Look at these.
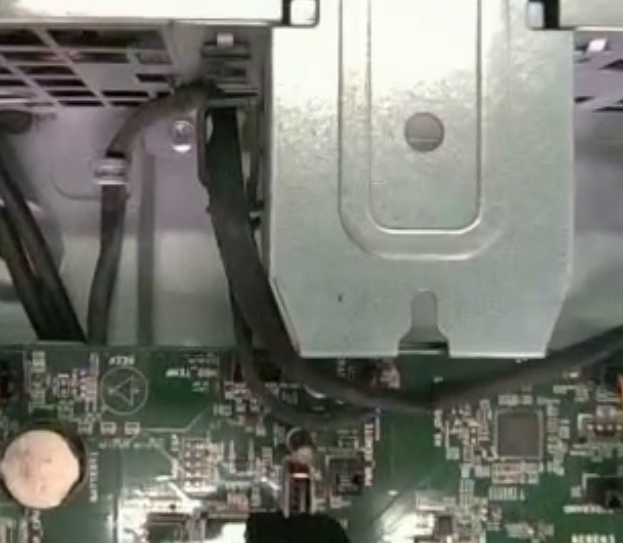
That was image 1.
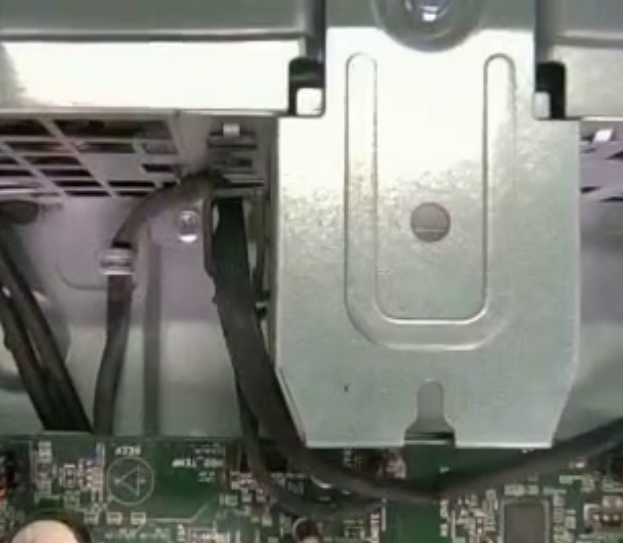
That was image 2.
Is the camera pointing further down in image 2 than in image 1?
No
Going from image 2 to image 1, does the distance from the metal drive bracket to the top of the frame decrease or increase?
Decrease
